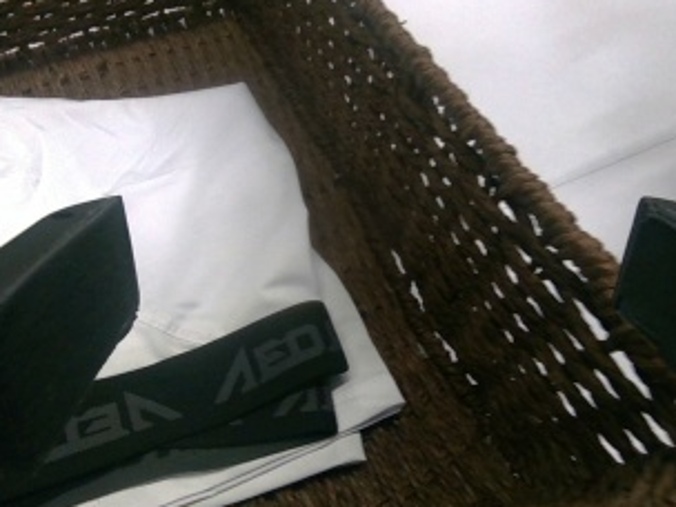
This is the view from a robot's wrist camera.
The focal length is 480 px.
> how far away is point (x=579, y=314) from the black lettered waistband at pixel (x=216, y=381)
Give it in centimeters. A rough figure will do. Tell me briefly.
The distance separating the black lettered waistband at pixel (x=216, y=381) and point (x=579, y=314) is roughly 14 centimetres.
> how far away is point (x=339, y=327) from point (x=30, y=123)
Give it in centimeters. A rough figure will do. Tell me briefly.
The distance separating point (x=30, y=123) and point (x=339, y=327) is roughly 20 centimetres.
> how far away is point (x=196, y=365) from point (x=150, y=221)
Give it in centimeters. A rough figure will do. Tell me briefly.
The distance separating point (x=150, y=221) and point (x=196, y=365) is roughly 8 centimetres.
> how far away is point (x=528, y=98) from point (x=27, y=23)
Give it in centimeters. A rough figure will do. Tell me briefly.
The distance separating point (x=27, y=23) and point (x=528, y=98) is roughly 34 centimetres.
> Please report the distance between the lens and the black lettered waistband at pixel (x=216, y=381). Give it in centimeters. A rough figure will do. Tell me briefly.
The distance from the camera to the black lettered waistband at pixel (x=216, y=381) is 20 centimetres.
